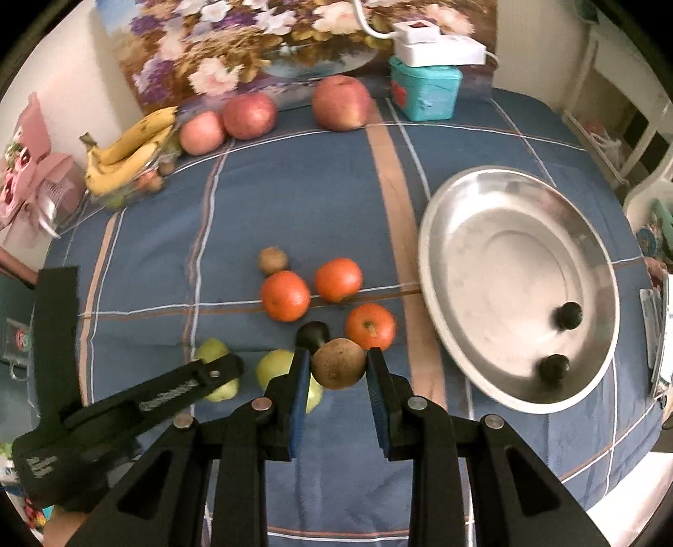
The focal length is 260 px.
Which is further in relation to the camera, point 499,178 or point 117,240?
point 117,240

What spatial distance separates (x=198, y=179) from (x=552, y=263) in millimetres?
442

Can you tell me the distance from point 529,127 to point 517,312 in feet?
1.11

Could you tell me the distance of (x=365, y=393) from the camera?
186 millimetres

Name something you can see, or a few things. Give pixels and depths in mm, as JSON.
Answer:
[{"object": "small brown kiwi", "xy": [272, 259], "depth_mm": 214}, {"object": "brown kiwi-like fruit", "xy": [338, 363], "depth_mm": 112}, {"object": "table", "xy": [139, 252], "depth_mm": 269}, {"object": "dark round fruit", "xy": [312, 334], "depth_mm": 189}, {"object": "steel tray", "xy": [446, 219], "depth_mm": 210}]

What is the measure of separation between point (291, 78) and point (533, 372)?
1.530ft

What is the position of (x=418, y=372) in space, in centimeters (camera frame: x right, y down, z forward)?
(6.4, 6.5, 18.6)

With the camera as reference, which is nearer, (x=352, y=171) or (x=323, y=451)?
(x=323, y=451)

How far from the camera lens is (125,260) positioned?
27.0 centimetres

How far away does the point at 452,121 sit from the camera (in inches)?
11.01

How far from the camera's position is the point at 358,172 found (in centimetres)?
25.3

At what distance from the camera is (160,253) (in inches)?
10.29

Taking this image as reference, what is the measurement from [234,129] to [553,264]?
423mm

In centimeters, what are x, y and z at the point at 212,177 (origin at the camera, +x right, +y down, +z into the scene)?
(-16.1, -14.6, 29.0)

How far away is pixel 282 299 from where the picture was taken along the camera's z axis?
190 millimetres

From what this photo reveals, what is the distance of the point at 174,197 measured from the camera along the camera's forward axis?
291 millimetres

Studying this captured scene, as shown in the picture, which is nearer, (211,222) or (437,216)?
(437,216)

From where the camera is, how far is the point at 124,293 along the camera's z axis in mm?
251
